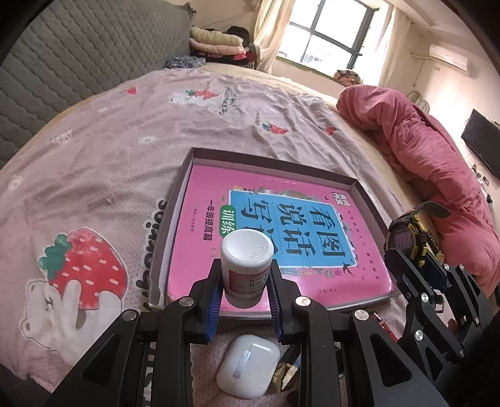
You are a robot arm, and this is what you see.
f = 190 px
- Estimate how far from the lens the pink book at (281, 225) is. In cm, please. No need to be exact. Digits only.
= 24
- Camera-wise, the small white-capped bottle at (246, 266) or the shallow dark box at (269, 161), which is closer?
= small white-capped bottle
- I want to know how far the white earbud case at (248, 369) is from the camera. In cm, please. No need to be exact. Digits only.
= 12
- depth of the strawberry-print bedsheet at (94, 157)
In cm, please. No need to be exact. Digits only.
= 23
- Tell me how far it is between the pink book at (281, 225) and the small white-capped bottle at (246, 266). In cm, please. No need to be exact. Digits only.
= 16
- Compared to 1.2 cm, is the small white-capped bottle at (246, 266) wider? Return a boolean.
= true
